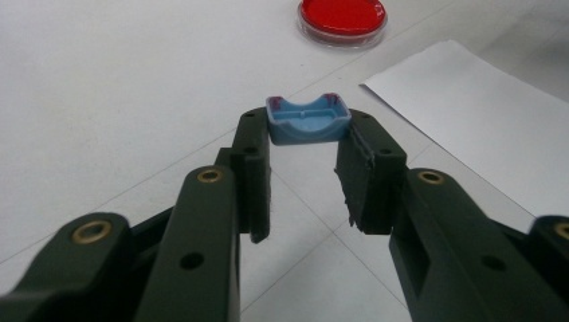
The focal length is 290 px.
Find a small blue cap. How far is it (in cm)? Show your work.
Location: (306, 120)
Opposite edges: (268, 122), (350, 116)
Apparent span = √((350 - 268)² + (122 - 116)²) = 82 px
Physical span ≈ 3.0 cm
Depth = focal length × physical span / apparent span = 290 × 3.0 / 82 = 10.6 cm
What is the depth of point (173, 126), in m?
0.188
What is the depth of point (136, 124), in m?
0.188
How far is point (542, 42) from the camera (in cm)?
26.0
